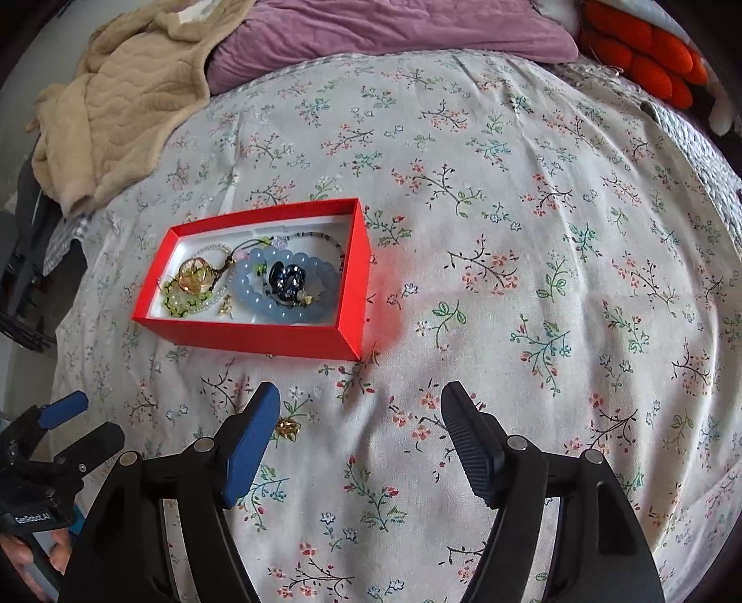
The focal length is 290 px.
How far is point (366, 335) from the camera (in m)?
0.192
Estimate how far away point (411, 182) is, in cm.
23.5
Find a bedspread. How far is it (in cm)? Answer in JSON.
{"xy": [555, 260], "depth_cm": 17.8}
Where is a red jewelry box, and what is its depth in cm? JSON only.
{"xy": [333, 342], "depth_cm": 15.8}
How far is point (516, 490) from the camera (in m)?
0.053
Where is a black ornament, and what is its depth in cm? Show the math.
Location: (287, 279)
Edge pixels: (281, 300), (290, 264)
Size in the image = √((290 − 281)² + (300 − 264)²) = 37 px
True size ≈ 2.3 cm
Depth = focal length × true size / size in the image = 290 × 2.3 / 37 = 18.0 cm
